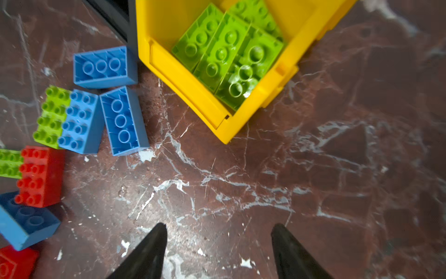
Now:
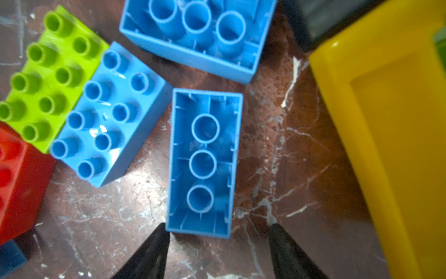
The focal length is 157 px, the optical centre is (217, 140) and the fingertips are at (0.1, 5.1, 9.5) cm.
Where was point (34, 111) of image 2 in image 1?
[48, 131]
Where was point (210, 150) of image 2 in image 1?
[122, 113]
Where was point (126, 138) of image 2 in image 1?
[88, 126]
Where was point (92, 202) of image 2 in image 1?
[86, 173]
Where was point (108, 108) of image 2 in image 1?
[78, 116]
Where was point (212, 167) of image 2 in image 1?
[124, 121]
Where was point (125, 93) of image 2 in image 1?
[83, 107]
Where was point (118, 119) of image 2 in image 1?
[82, 118]
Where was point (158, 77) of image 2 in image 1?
[94, 95]
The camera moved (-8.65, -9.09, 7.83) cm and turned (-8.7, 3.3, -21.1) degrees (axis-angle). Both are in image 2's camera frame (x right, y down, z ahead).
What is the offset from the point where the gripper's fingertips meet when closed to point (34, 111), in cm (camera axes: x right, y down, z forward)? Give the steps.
Match in image 1: (48, 131)
Lens distortion: small
Without the rotation = (48, 131) rotated by (8.7, -3.3, 21.1) degrees = (39, 35)
Parallax in y = 35 - 111 = -76 px
Pixels from centre = 35 - 140 = -105 px
Depth = (focal length * move down - pixels from centre * move ahead) / parallax = (157 * (-9.09) - (-105) * 7.83) / (-76) = (-1427.13 - (-822.15)) / (-76) = -604.98 / (-76) = 8.0 cm
Right of the camera ~ -9.4 cm
Down from the camera ~ -1.3 cm
Offset = (right, down, depth) - fingertips = (-9.4, -1.3, 8.0) - (0.1, 5.1, 9.5) = (-9.5, -6.4, -1.5) cm
Between the fingers? no
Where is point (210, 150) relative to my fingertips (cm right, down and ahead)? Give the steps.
Match in image 1: (122, 113)
Lens distortion: small
Without the rotation = (122, 113) rotated by (8.7, -3.3, 21.1) degrees = (126, 49)
Parallax in y = 49 - 150 = -101 px
Pixels from centre = 49 - 140 = -91 px
Depth = (focal length * move down - pixels from centre * move ahead) / parallax = (157 * (-9.09) - (-91) * 7.83) / (-101) = (-1427.13 - (-712.53)) / (-101) = -714.6 / (-101) = 7.1 cm
Right of the camera = (x - centre x) * depth / focal length = (210 - 217) * 7.1 / 157 = -0.3 cm
Down from the camera = (y - centre y) * depth / focal length = (150 - 140) * 7.1 / 157 = 0.5 cm
Offset = (right, down, depth) - fingertips = (-0.3, 0.5, 7.1) - (0.1, 5.1, 9.5) = (-0.4, -4.6, -2.4) cm
Between the fingers? no
